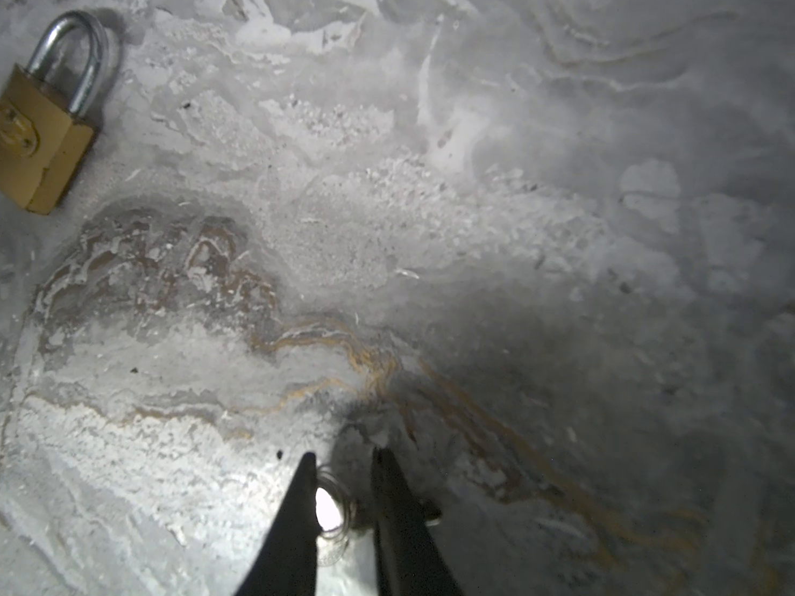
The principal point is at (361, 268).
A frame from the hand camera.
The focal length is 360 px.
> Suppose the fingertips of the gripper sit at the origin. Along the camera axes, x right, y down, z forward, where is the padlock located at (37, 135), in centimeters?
(-11.6, -9.7, 4.2)
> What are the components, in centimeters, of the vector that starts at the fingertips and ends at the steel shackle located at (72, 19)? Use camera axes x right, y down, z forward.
(-10.7, -14.2, 4.8)
